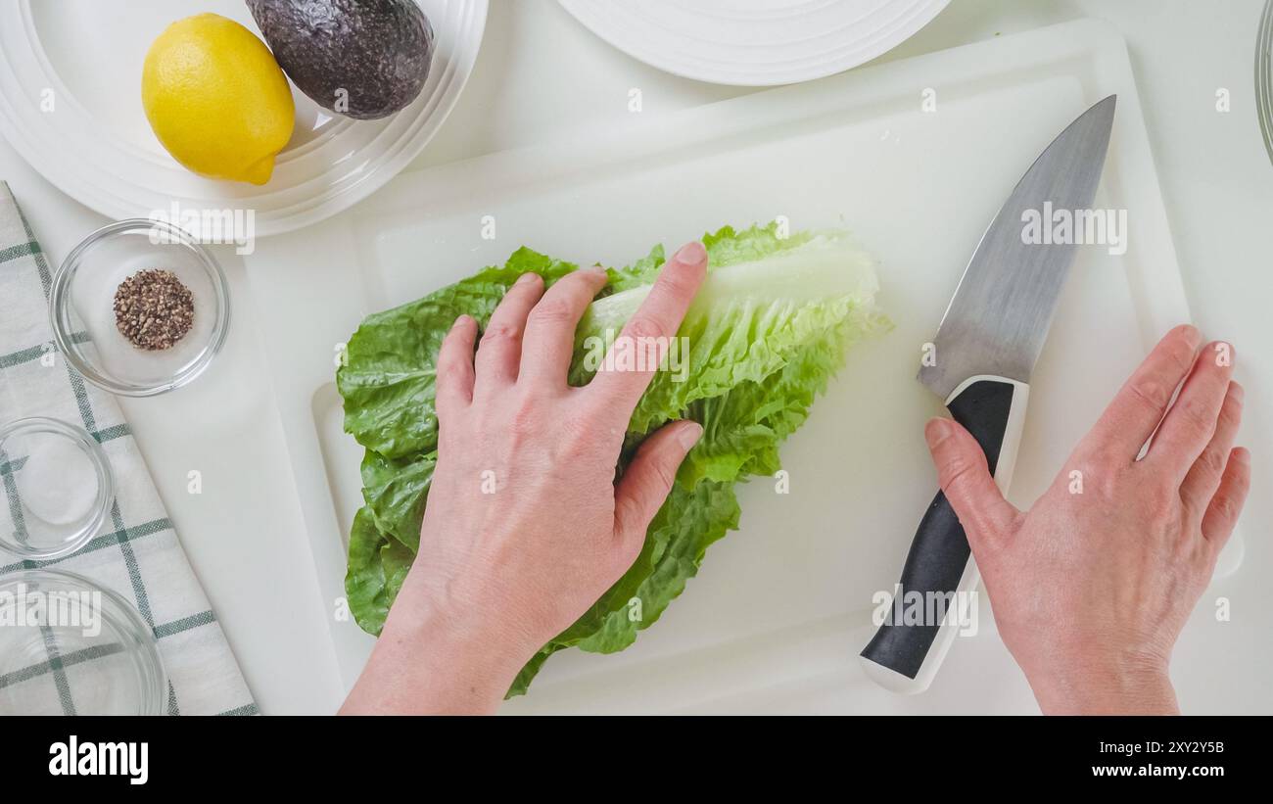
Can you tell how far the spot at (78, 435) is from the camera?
63.6 centimeters
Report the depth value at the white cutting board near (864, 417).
64.1 centimeters
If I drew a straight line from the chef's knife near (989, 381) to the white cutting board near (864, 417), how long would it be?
6.2 centimeters
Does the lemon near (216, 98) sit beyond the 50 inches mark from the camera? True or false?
False
